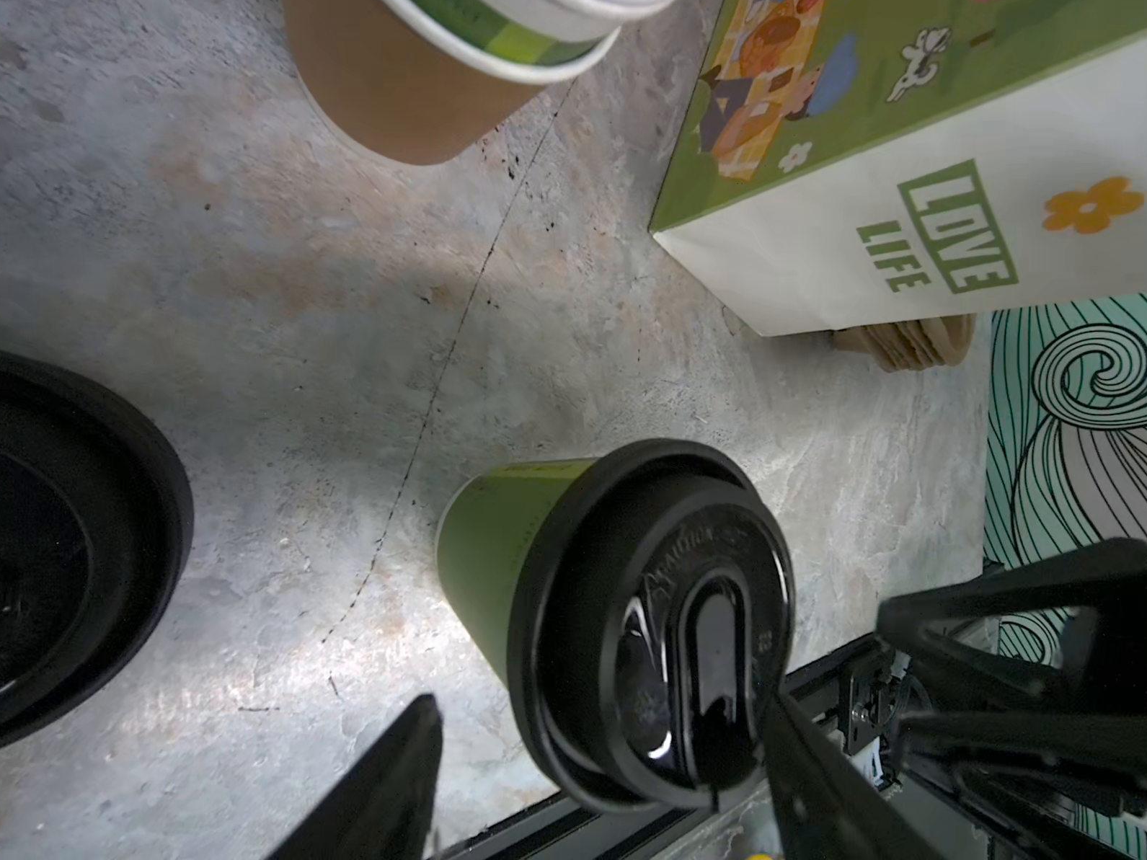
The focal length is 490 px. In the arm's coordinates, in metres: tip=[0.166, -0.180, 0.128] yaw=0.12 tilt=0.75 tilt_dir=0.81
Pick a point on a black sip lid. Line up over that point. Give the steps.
Black sip lid: at (658, 631)
Spot straight below the gripper: (578, 704)
Gap right in the picture: about 0.019 m
Gap up in the picture: about 0.012 m
Picture right, in the arm's axes = (cos(yaw), sin(yaw)) = (cos(0.12), sin(0.12)) = (0.993, 0.120)
Picture up, in the arm's axes = (-sin(yaw), cos(yaw)) = (-0.120, 0.993)
Move = gap right * picture right + gap up * picture up = 0.019 * (0.993, 0.120) + 0.012 * (-0.120, 0.993) = (0.017, 0.014) m
Goal = tip + move = (0.166, -0.180) + (0.017, 0.014) = (0.183, -0.166) m
Length of the move = sqrt(0.017^2 + 0.014^2) = 0.022 m
Lined up before moving (within 0.02 m)? 0.022 >= 0.02, so no
